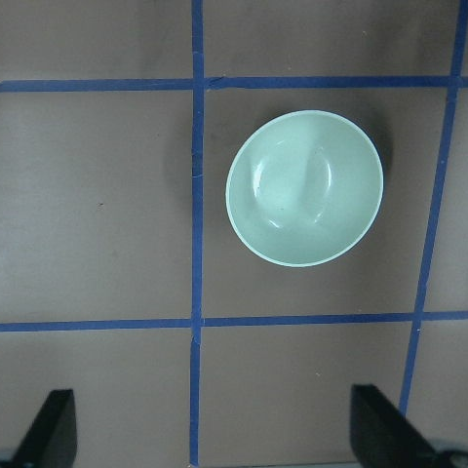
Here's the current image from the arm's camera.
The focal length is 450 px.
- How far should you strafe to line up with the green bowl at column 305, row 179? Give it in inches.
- right by 4 inches
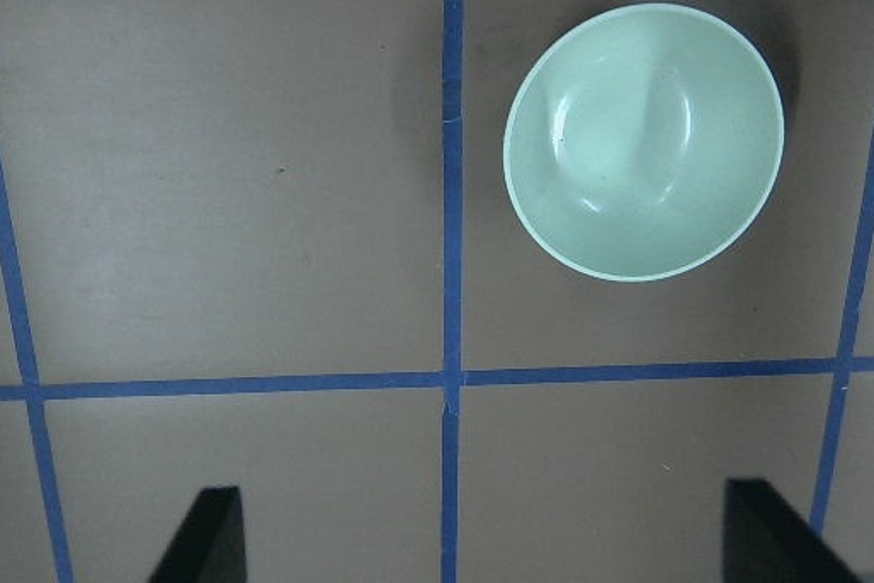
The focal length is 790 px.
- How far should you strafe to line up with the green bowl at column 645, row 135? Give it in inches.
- right by 4 inches
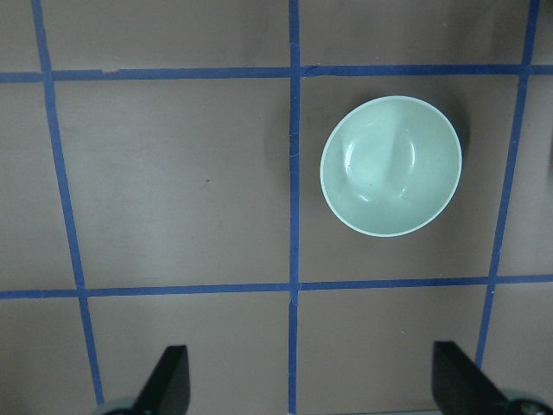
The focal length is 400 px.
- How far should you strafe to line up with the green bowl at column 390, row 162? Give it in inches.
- right by 4 inches
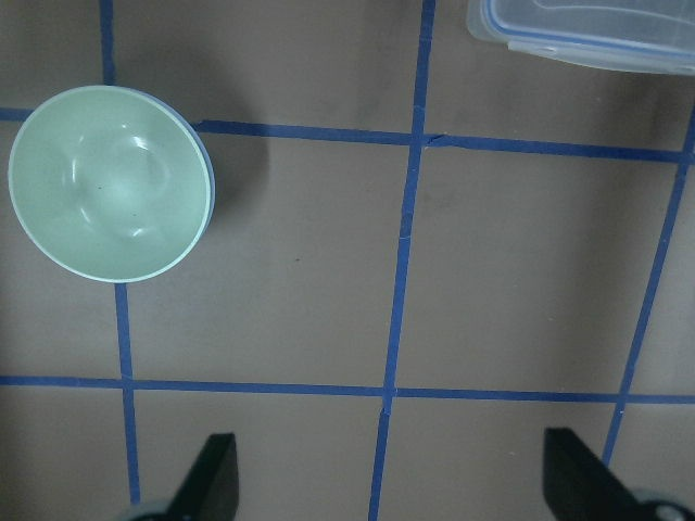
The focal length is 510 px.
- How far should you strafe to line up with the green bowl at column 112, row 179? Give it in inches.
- left by 8 inches
